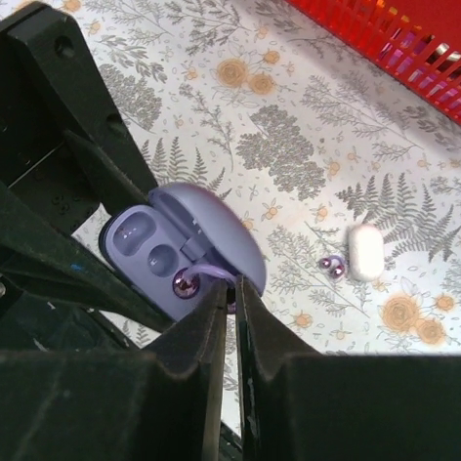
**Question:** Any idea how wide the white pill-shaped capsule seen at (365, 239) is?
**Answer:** Approx. 1.5 inches.

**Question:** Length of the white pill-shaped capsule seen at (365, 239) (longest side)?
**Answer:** Approx. 2.6 inches.

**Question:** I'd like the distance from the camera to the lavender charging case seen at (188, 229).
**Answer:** Approx. 6.0 inches.

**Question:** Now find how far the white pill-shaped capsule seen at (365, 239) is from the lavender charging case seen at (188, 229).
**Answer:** Approx. 13.4 inches.

